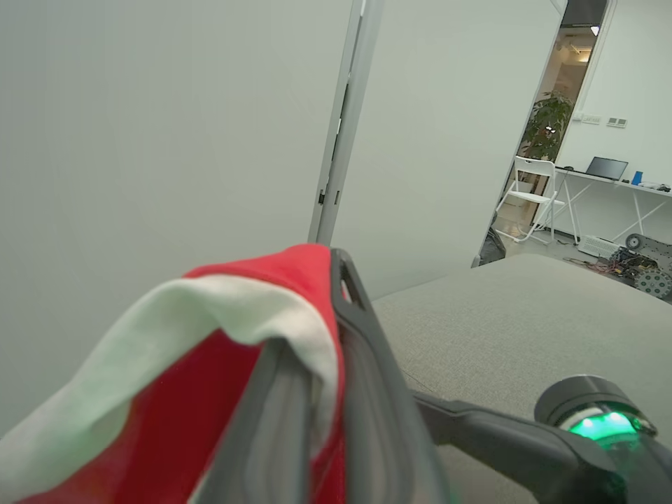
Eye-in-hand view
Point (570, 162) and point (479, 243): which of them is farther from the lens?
Point (570, 162)
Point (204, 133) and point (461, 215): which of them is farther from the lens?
Point (461, 215)
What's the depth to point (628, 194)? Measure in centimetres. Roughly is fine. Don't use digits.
Three hundred thirty-nine centimetres
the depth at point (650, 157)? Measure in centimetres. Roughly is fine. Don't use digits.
Three hundred twenty-five centimetres
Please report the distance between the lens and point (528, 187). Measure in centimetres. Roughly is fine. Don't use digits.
Three hundred sixty-eight centimetres
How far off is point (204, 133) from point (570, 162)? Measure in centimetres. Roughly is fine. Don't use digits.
Four hundred forty centimetres
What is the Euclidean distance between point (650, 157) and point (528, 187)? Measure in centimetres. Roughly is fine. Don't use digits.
One hundred six centimetres
